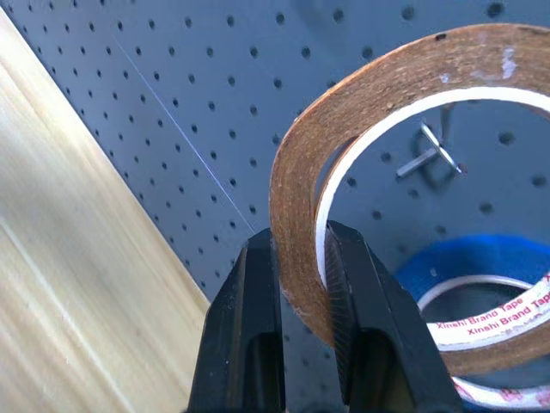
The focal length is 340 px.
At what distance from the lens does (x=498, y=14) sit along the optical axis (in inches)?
5.36

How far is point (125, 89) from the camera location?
0.853ft

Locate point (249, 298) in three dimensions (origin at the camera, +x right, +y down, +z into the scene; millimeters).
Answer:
(-4, 19, 69)

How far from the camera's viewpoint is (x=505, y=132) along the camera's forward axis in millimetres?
146

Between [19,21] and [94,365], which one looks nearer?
[94,365]

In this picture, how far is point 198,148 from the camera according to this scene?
9.63 inches

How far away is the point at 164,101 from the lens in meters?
0.244

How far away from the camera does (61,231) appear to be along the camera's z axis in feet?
0.861

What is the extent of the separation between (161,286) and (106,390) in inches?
3.34

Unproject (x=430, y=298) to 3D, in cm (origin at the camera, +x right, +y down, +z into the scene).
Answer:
(8.6, 4.9, 18.2)

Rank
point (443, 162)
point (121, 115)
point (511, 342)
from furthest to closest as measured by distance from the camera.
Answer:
1. point (121, 115)
2. point (443, 162)
3. point (511, 342)

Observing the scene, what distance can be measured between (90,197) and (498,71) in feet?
0.977

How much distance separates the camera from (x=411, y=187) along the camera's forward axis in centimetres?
17.5

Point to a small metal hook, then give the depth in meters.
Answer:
(430, 151), 0.164 meters

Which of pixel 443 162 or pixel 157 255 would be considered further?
pixel 157 255

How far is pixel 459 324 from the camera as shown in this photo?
0.350 feet

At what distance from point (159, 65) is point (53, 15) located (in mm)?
121

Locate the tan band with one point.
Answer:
[296, 223]

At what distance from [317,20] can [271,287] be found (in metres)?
0.152
